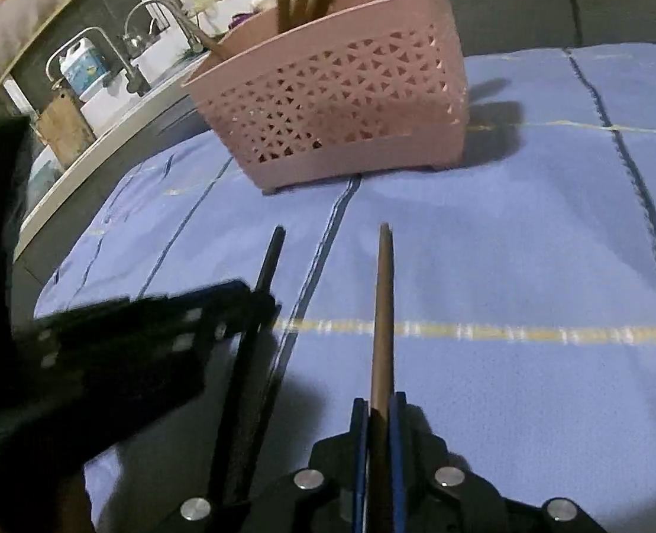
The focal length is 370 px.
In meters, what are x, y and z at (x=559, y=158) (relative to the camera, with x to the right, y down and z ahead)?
(0.121, -0.063, 0.162)

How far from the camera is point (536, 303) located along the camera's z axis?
0.395ft

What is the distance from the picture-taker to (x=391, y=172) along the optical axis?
8.40 inches

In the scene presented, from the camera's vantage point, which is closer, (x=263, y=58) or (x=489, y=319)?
(x=489, y=319)

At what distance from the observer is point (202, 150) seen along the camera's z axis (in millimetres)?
434

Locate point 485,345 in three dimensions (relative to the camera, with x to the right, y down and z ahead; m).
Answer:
(0.057, 0.028, 0.121)

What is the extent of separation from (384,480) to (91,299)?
1.107 feet

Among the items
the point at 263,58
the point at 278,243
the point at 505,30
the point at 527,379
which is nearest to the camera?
the point at 527,379

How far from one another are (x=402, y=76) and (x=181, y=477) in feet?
0.728

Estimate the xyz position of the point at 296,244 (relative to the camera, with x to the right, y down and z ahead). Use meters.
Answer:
(-0.018, -0.013, 0.209)

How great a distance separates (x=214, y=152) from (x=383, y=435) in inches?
15.02

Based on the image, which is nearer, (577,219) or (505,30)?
(577,219)

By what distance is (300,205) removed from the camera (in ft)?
0.769

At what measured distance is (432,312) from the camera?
0.140 meters

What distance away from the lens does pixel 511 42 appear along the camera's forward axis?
1.906ft

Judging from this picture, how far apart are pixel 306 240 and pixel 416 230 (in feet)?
0.212

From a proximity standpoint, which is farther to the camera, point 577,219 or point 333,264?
point 333,264

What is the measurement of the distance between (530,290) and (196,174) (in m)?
0.357

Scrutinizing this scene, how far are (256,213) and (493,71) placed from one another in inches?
9.61

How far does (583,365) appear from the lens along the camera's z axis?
0.319 ft

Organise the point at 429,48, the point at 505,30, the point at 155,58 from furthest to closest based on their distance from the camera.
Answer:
the point at 155,58 > the point at 505,30 > the point at 429,48

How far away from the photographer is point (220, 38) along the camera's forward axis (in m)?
0.867

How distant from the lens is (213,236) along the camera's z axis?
0.863 ft
